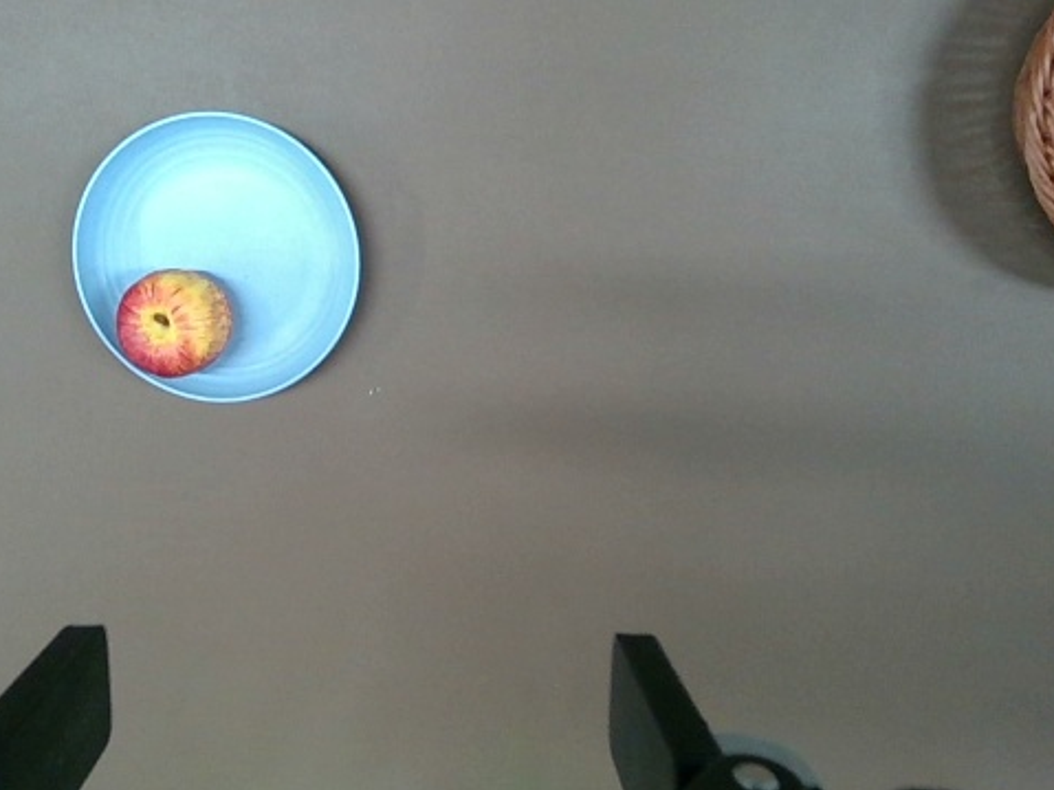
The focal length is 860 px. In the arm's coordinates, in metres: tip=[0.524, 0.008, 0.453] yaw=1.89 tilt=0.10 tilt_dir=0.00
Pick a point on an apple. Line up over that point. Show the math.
Apple: at (172, 324)
Spot straight below the gripper: (421, 331)
Gap right in the picture ≈ -0.162 m
Gap up in the picture ≈ 0.014 m
Picture right, in the arm's axes = (cos(yaw), sin(yaw)) = (cos(1.89), sin(1.89)) = (-0.314, 0.949)
Picture up, in the arm's axes = (-sin(yaw), cos(yaw)) = (-0.949, -0.314)
Move = gap right · picture right + gap up · picture up = -0.162 · (-0.314, 0.949) + 0.014 · (-0.949, -0.314) = (0.038, -0.158) m
Target = tip + move = (0.524, 0.008) + (0.038, -0.158) = (0.562, -0.150) m
Length of the move = √(0.038² + (-0.158)²) = 0.163 m
Already lined up (within 0.02 m)? 0.163 ≥ 0.02, so no
